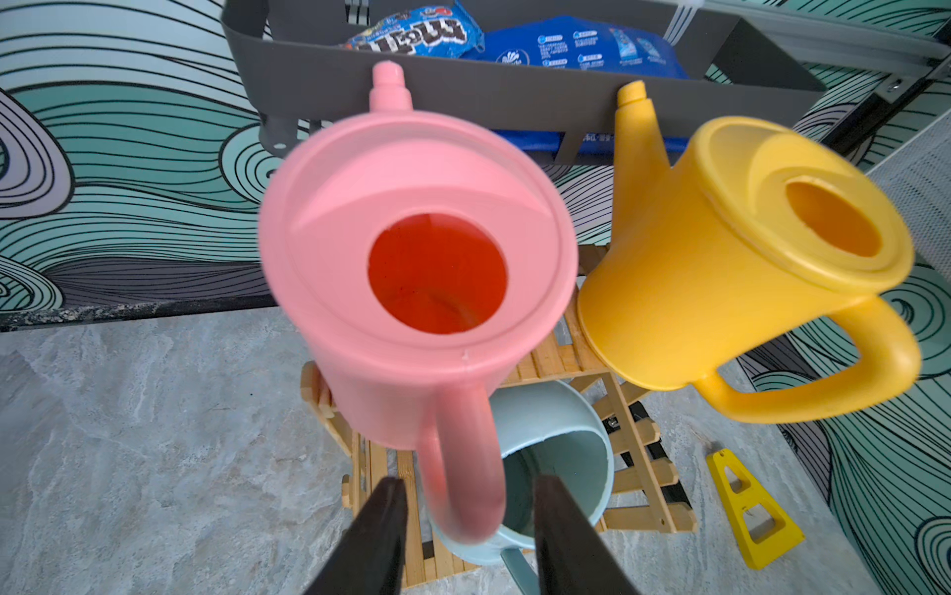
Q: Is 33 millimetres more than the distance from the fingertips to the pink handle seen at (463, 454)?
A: Yes
